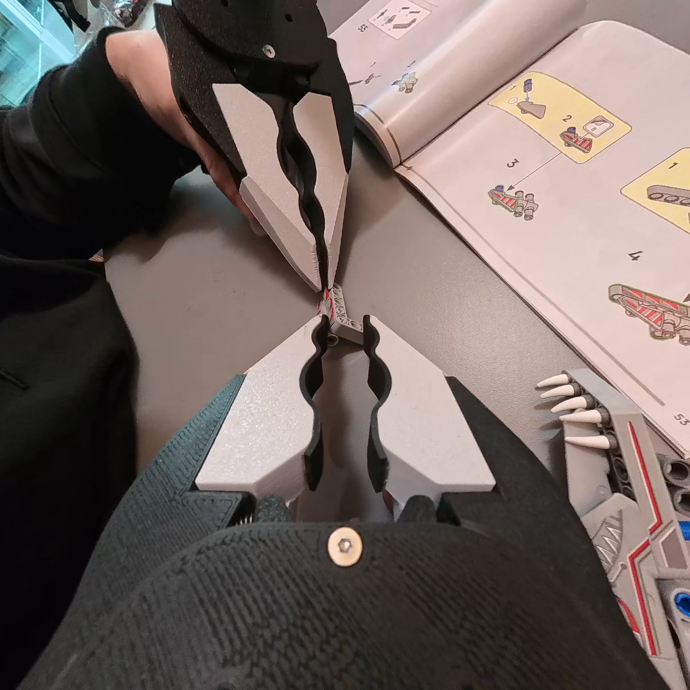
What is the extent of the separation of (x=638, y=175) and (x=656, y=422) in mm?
110

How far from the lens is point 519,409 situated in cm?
12.2

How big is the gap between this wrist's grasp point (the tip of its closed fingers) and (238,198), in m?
0.089

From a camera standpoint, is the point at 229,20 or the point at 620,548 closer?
the point at 620,548

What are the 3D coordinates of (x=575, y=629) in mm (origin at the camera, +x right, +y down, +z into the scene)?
(33, 40, 41)

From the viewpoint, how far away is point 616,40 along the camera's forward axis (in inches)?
5.94

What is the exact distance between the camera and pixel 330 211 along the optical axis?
15.5 cm

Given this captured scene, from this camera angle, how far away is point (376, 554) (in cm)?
4.9

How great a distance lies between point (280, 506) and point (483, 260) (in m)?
0.144

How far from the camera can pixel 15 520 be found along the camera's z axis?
142mm

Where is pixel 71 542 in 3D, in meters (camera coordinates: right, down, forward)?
(-0.150, 0.109, 0.159)

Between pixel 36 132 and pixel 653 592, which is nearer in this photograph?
pixel 653 592

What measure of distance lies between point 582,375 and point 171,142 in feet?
0.888

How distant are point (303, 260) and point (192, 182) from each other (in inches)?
8.34

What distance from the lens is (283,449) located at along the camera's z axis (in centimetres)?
7.1

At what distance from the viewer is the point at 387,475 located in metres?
0.072

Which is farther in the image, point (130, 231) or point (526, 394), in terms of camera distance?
point (130, 231)

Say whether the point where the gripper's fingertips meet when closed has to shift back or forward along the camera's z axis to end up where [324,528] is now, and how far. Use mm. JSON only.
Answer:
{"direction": "back", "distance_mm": 101}

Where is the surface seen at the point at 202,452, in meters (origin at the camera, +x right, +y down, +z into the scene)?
(-0.034, 0.026, 0.070)

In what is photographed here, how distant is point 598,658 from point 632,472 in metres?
0.068

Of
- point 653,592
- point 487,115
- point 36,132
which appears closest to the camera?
point 653,592

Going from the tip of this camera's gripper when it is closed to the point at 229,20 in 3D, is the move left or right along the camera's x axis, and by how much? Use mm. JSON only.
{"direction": "left", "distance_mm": 52}

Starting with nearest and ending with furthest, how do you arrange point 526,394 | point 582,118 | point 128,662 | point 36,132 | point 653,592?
1. point 128,662
2. point 653,592
3. point 526,394
4. point 582,118
5. point 36,132

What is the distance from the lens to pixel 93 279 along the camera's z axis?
26.3cm

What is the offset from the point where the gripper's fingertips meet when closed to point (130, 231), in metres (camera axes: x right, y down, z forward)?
(-0.220, -0.102, 0.144)

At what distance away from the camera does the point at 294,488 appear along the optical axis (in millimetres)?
72
